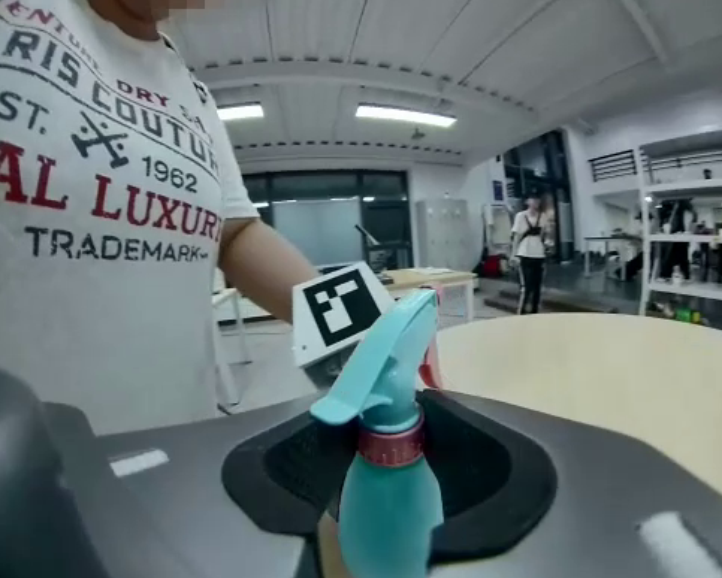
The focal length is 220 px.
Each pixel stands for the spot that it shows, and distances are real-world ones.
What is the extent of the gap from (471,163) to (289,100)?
11.261 ft

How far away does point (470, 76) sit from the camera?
1.695 meters

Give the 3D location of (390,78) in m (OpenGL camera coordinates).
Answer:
(0.243, 2.130, -1.737)

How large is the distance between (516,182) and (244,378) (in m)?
6.238

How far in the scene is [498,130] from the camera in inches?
108.24

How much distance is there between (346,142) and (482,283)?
3.637 metres

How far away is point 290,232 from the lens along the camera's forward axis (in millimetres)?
4050

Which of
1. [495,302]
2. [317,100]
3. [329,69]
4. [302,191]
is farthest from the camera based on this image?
[302,191]

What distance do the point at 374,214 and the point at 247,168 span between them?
2481 millimetres

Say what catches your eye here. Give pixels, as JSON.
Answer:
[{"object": "pink collar", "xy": [393, 444]}]

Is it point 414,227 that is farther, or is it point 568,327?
point 414,227

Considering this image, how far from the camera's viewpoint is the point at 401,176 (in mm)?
4155

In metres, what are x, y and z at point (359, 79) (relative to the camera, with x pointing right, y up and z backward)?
(-0.072, 2.024, -1.697)

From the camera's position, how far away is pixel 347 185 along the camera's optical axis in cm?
405.8

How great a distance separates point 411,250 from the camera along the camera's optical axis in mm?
4377

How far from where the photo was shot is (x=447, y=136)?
3.154m

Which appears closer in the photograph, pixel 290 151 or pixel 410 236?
pixel 290 151

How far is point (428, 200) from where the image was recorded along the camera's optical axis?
3518mm
